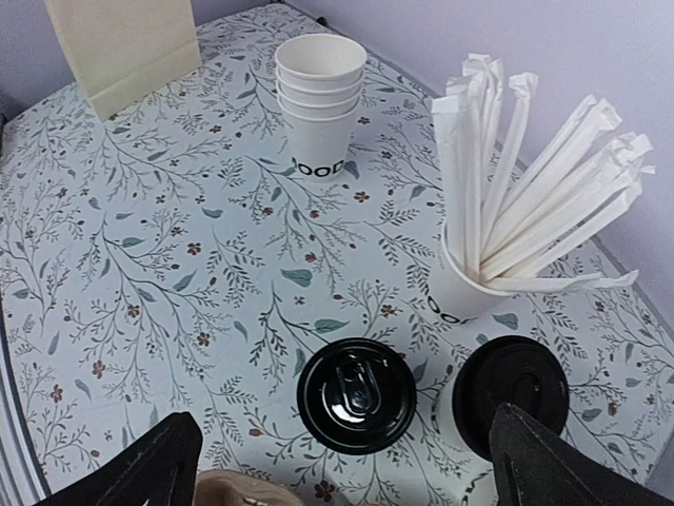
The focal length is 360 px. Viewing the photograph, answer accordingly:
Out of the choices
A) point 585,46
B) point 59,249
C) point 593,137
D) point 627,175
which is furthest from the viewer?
point 59,249

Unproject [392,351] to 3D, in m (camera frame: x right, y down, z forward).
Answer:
(0.039, 0.074, 0.254)

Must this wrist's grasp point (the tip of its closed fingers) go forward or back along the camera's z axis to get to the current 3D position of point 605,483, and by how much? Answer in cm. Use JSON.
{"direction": "back", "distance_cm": 4.6}

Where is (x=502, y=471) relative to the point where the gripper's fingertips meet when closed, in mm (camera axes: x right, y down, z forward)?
(46, 11, -12)

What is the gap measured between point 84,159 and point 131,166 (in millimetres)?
100

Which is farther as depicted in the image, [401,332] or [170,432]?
[401,332]

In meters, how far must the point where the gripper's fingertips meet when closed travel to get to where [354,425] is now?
0.174

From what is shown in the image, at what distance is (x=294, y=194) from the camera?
0.418 m

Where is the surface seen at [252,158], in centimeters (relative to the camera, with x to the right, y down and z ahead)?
(-11.1, -11.8, 44.5)

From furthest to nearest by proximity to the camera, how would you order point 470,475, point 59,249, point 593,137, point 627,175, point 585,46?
point 59,249
point 585,46
point 470,475
point 593,137
point 627,175

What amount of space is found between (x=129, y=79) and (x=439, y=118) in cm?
53.5

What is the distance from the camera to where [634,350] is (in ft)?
1.079

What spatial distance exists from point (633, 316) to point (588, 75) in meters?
0.310

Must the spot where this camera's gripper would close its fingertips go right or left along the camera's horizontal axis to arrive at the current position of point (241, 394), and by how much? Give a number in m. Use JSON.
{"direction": "left", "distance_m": 0.089}

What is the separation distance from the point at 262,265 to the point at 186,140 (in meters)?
0.235

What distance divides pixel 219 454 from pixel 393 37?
66.3 cm

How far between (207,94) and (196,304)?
36.0 cm

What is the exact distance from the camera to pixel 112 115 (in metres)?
0.493

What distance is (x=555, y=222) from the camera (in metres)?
0.218

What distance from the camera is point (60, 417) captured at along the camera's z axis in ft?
0.870

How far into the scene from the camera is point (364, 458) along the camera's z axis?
0.277 metres

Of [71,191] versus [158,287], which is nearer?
[158,287]

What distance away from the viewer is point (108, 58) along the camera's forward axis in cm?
42.0

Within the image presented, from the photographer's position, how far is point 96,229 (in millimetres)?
381

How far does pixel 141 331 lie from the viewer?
0.322 meters

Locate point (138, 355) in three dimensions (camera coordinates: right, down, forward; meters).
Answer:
(-0.199, 0.105, 0.309)

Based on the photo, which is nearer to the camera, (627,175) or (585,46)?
(627,175)
